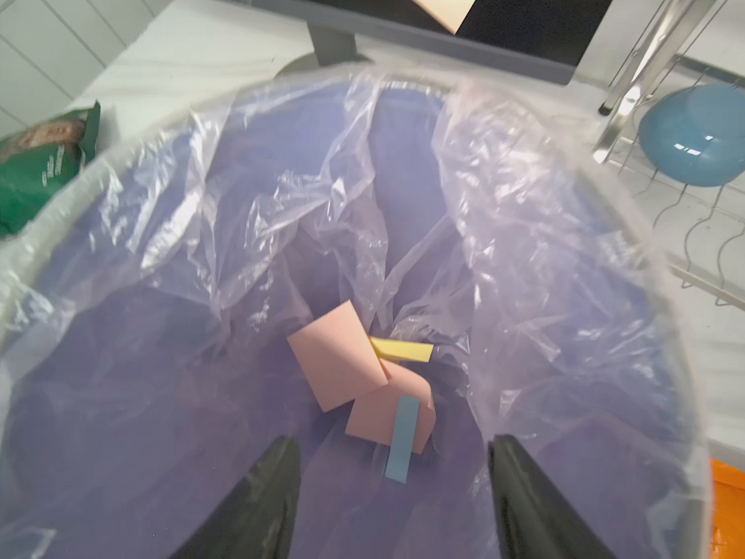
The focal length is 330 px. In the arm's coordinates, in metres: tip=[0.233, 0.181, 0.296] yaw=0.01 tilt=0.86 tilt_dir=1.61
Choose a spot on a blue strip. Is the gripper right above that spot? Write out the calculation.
Blue strip: at (403, 439)
Spot straight below the gripper: (406, 427)
Error right in the picture ≈ -0.003 m
Error up in the picture ≈ -0.009 m
Picture right, in the arm's axes = (cos(yaw), sin(yaw)) = (cos(0.01), sin(0.01)) = (1.000, 0.010)
Picture up, in the arm's axes = (-sin(yaw), cos(yaw)) = (-0.010, 1.000)
Move = error right × picture right + error up × picture up = -0.003 × (1.000, 0.010) + (-0.009) × (-0.010, 1.000) = (-0.003, -0.009) m
Goal = tip + move = (0.233, 0.181) + (-0.003, -0.009) = (0.230, 0.172) m
Distance to move = √((-0.003)² + (-0.009)²) = 0.009 m
Lined up (within 0.02 m)? 0.009 < 0.02, so yes
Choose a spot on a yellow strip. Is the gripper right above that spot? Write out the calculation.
Yellow strip: at (404, 350)
Spot straight below the gripper: (406, 427)
Error right in the picture ≈ -0.001 m
Error up in the picture ≈ 0.057 m
Picture right, in the arm's axes = (cos(yaw), sin(yaw)) = (cos(0.01), sin(0.01)) = (1.000, 0.010)
Picture up, in the arm's axes = (-sin(yaw), cos(yaw)) = (-0.010, 1.000)
Move = error right × picture right + error up × picture up = -0.001 × (1.000, 0.010) + 0.057 × (-0.010, 1.000) = (-0.002, 0.057) m
Goal = tip + move = (0.233, 0.181) + (-0.002, 0.057) = (0.231, 0.238) m
Distance to move = √((-0.002)² + 0.057²) = 0.057 m
Lined up (within 0.02 m)? 0.057 ≥ 0.02, so no
